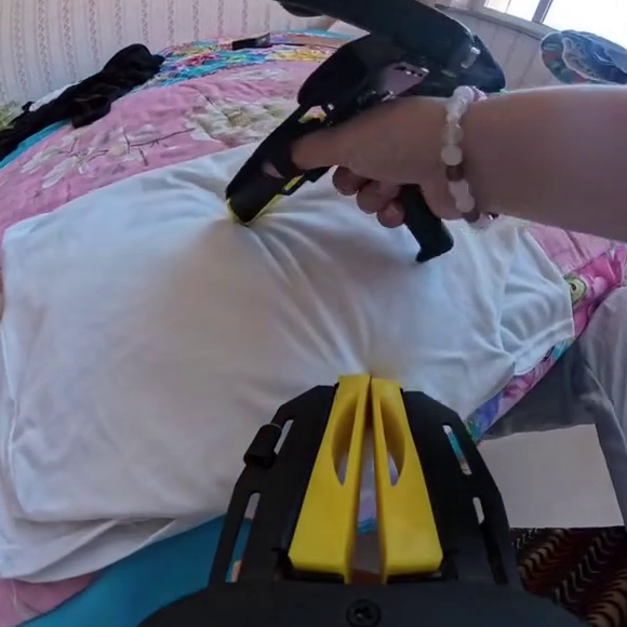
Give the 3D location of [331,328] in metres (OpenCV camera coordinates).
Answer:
(0.010, 0.008, 0.179)

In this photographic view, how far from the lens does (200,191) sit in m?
0.26

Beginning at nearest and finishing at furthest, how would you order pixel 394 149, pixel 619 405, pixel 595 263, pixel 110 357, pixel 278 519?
pixel 278 519 → pixel 394 149 → pixel 110 357 → pixel 619 405 → pixel 595 263

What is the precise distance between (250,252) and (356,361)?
10.4cm

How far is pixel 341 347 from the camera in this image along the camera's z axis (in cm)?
17.3

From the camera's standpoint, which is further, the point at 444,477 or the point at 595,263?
the point at 595,263

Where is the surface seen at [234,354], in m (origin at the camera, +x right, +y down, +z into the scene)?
(-0.043, 0.021, 0.163)

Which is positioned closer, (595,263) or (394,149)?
(394,149)

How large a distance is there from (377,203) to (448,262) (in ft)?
0.25

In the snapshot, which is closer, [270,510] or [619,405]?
[270,510]

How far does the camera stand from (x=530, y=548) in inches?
10.01

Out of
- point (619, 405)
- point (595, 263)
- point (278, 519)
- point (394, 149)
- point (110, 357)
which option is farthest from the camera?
point (595, 263)

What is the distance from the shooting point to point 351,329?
0.591ft

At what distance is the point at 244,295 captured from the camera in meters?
0.19

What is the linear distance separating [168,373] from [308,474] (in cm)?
10.9

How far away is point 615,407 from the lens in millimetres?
200

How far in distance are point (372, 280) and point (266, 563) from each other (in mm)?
176

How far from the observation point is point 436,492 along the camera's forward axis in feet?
0.20

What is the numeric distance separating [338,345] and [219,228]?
131 mm

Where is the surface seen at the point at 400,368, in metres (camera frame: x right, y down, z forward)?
(0.051, 0.031, 0.171)

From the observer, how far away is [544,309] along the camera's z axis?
0.22 metres

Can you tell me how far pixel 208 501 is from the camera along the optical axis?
0.398 feet

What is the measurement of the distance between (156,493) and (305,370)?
98mm
